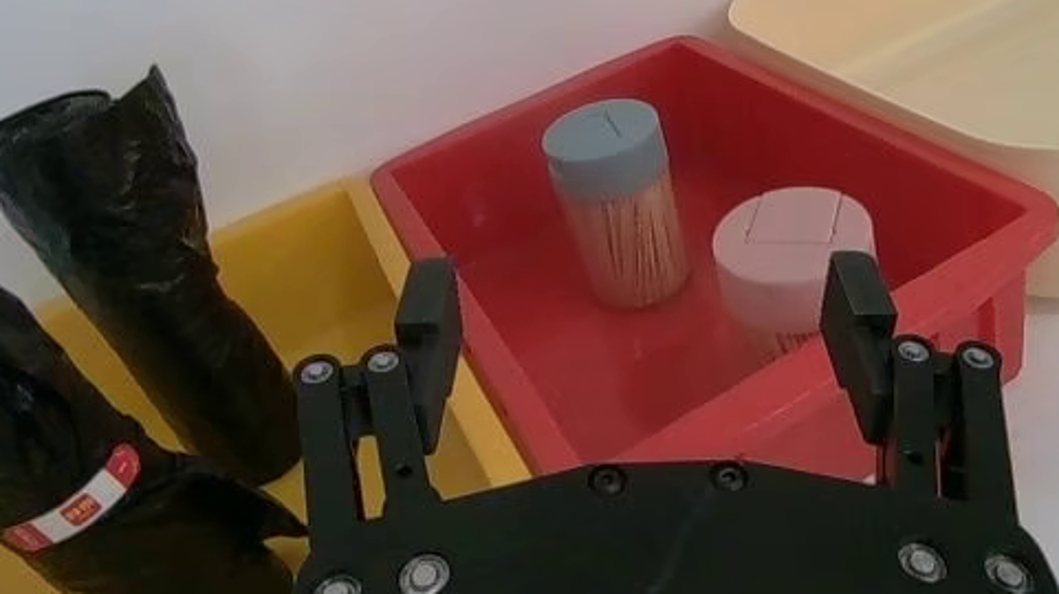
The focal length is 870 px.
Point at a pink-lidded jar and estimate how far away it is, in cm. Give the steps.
Position in the image: (773, 245)
Edges: (724, 301), (870, 218)
Size in pixels = √((870 - 724)² + (301 - 218)²) = 168 px
Physical size ≈ 6.0 cm
Distance from the camera = focal length · physical size / size in pixels = 870 · 6.0 / 168 = 31.1 cm
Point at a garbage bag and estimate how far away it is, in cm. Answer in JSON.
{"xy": [133, 526], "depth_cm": 25.0}
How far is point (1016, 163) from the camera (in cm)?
32.1
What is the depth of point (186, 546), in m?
0.27
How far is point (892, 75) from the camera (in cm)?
55.3
